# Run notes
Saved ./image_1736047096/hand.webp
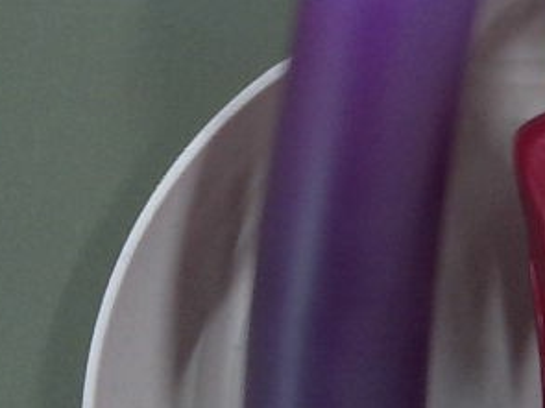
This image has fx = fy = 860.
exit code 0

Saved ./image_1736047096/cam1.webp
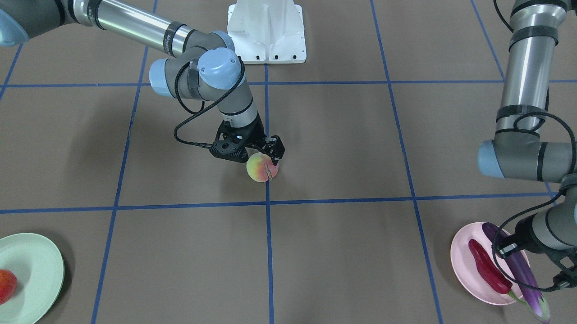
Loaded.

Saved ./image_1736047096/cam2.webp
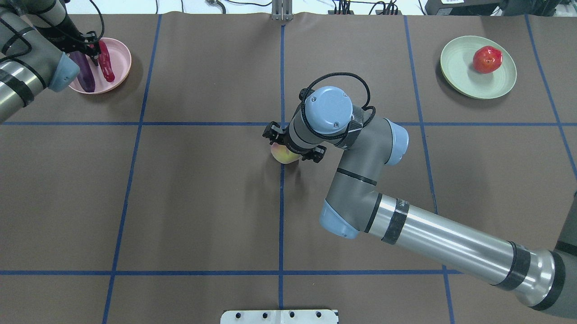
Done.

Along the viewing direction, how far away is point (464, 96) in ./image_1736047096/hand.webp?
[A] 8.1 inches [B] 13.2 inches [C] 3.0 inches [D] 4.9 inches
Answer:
[A]
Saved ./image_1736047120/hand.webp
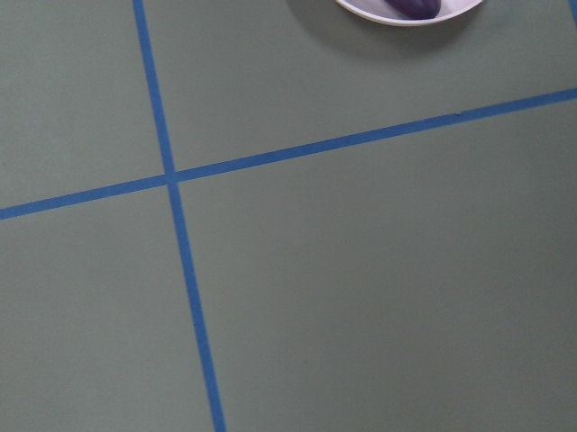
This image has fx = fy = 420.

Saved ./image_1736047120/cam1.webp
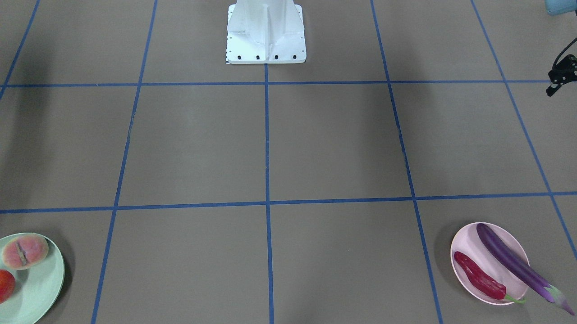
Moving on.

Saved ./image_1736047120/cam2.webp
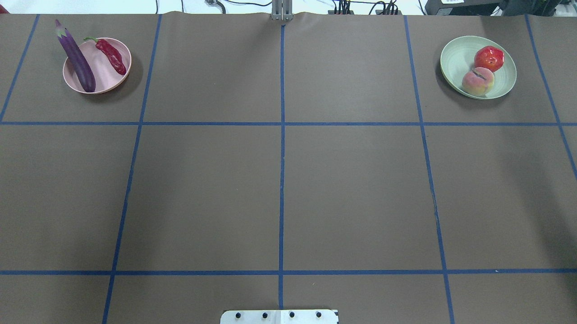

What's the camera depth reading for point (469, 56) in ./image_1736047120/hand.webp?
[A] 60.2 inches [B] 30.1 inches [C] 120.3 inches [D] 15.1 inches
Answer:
[D]
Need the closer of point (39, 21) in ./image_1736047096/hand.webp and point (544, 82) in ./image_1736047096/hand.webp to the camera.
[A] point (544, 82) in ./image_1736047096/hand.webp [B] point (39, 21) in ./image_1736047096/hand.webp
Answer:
[A]
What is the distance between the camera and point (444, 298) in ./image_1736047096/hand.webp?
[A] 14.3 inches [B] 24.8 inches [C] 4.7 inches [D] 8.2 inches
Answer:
[D]
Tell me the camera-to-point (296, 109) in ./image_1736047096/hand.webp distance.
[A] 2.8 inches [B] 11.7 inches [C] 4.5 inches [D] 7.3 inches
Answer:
[D]
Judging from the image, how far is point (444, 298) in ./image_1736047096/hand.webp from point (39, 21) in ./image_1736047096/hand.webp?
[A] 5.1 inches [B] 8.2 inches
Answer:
[A]
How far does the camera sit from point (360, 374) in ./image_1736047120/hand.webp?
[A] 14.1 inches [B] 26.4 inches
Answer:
[A]
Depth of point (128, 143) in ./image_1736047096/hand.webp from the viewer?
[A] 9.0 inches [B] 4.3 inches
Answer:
[A]
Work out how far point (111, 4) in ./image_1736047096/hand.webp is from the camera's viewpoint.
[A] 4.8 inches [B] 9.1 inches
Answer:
[B]
